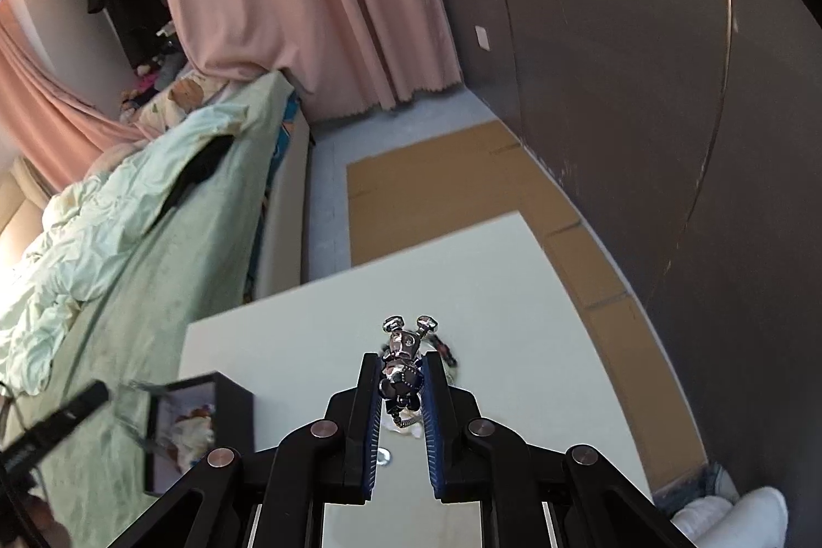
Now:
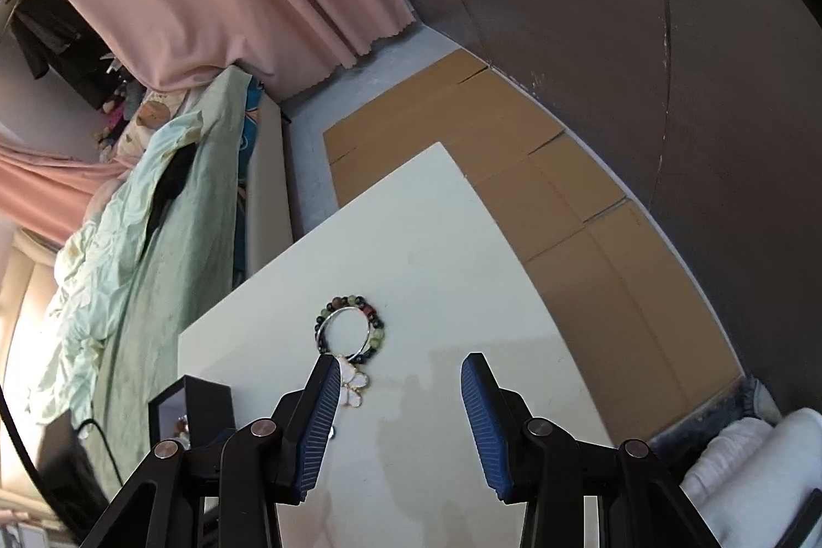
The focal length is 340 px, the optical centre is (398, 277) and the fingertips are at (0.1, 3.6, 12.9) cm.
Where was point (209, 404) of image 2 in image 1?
[233, 406]
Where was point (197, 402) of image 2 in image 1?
[224, 404]
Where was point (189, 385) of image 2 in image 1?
[219, 381]
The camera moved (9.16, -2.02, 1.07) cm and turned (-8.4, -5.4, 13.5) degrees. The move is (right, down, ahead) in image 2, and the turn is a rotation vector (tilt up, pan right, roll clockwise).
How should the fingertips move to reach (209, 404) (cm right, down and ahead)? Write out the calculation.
Same point in image 1: (233, 406)
Lens distortion: too large to triangulate
Estimated depth: about 28.1 cm
Right of the camera: about -18.8 cm
Down from the camera: about 12.5 cm
Offset = (right, down, depth) - fingertips = (-18.8, 12.5, 28.1) - (0.1, 3.6, 12.9) = (-18.9, 8.9, 15.2) cm
Between the fingers? no
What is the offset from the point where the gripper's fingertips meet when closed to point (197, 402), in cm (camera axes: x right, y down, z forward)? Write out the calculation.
Same point in image 1: (224, 404)
Lens distortion: too large to triangulate
Estimated depth: about 26.8 cm
Right of the camera: about -19.3 cm
Down from the camera: about 12.0 cm
Offset = (right, down, depth) - fingertips = (-19.3, 12.0, 26.8) - (0.1, 3.6, 12.9) = (-19.4, 8.4, 13.9) cm
Between the fingers? no
